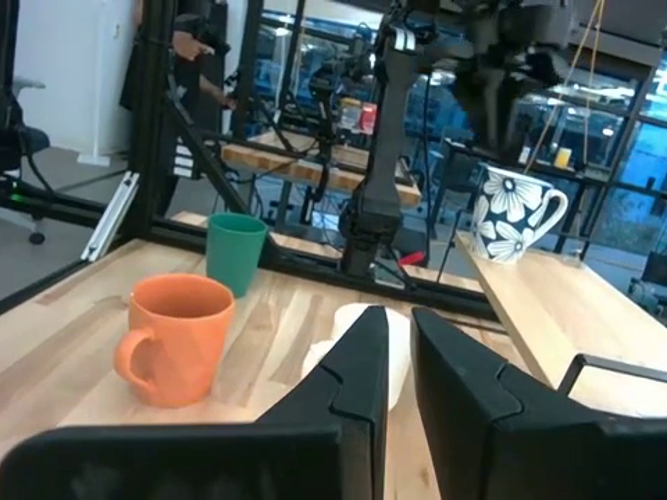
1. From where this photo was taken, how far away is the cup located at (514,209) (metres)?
roughly 0.52 m
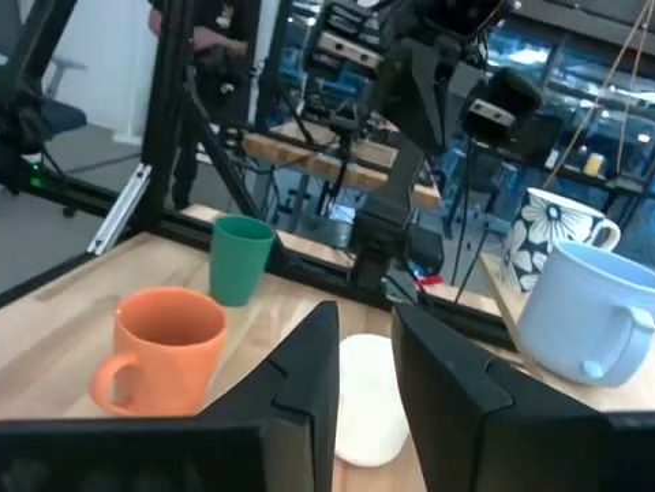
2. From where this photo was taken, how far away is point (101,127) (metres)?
roughly 3.83 m
